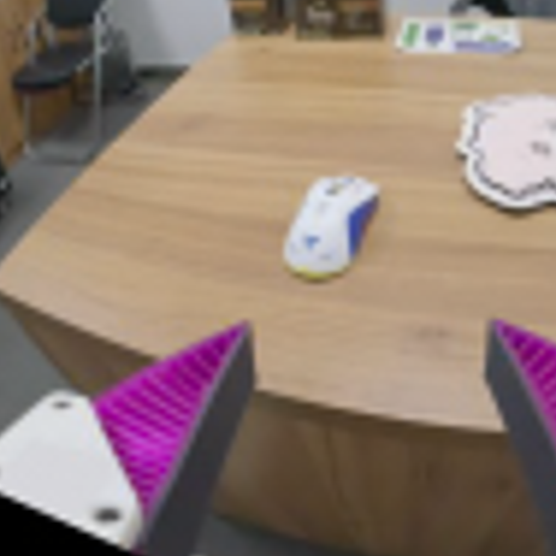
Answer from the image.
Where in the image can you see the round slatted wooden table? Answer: Not in this picture.
Could you estimate how far the long light-wood counter located at column 109, row 227 is from the camera (cm)? Leave out the unit. Answer: 55.8
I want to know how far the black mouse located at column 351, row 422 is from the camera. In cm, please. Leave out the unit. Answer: Black mouse not found.
Give a pixel on a pale flat mouse mat, and its distance along the optical axis in cm. Answer: column 547, row 156, 49.0 cm
